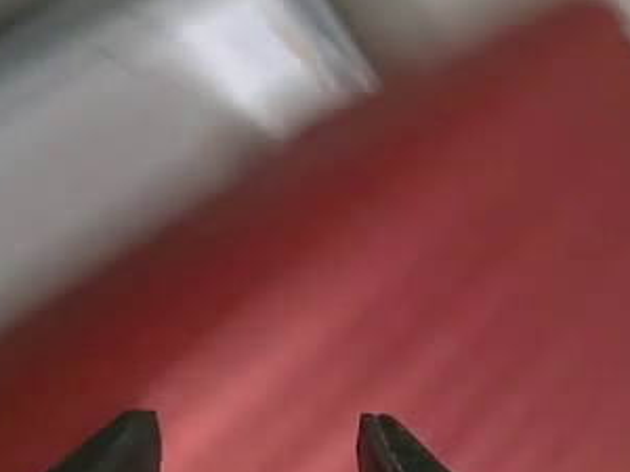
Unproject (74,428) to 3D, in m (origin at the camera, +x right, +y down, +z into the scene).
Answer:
(-0.057, 0.046, 0.190)

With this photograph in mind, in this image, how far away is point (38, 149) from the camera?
43.7 centimetres

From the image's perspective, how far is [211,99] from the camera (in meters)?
0.502

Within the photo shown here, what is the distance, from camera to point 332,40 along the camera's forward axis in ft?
1.864

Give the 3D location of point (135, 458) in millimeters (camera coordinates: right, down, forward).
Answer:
(-27, 34, 122)

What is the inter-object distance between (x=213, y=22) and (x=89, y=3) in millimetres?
74

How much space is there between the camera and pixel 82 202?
44.3 centimetres

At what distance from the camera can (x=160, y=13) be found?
1.629 feet

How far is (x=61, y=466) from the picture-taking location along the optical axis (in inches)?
4.33

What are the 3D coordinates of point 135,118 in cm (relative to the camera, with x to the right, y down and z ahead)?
(-10.1, -6.5, 47.1)

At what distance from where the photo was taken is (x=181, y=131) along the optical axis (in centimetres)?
48.6

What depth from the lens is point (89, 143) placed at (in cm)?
45.3

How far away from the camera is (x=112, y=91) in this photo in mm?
468
